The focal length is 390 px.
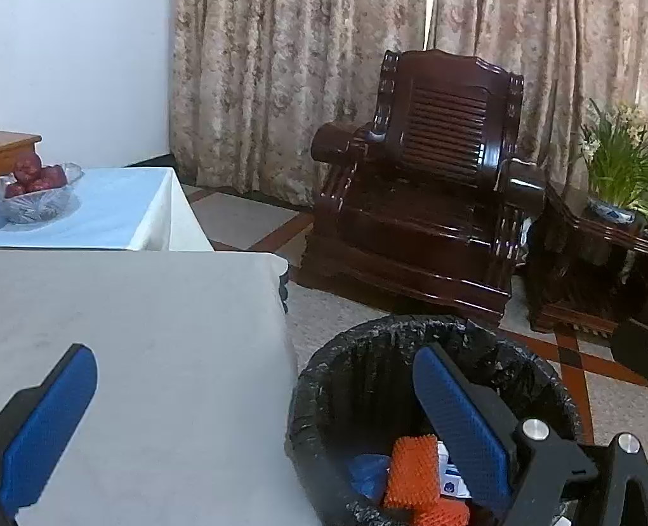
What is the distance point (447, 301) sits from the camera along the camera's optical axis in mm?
1329

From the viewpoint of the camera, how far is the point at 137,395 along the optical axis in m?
0.372

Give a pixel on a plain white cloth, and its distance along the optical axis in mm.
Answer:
(12, 327), 408 mm

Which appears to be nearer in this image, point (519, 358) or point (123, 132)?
point (519, 358)

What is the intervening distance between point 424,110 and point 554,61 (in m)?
0.762

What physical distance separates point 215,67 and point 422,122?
1.315 meters

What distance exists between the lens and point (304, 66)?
6.496 feet

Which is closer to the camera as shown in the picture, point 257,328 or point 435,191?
point 257,328

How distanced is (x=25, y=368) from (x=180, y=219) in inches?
33.26

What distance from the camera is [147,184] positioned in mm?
970

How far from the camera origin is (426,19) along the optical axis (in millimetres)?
1706

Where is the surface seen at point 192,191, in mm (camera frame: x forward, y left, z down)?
(2458, 865, -477)

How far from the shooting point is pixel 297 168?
2.270 meters

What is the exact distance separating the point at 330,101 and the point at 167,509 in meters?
2.065

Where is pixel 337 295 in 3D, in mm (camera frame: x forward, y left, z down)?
(1538, -56, 127)

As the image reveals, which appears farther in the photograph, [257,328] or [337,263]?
[337,263]

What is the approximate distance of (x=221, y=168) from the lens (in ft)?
8.043

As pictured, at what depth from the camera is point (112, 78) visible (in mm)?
1949
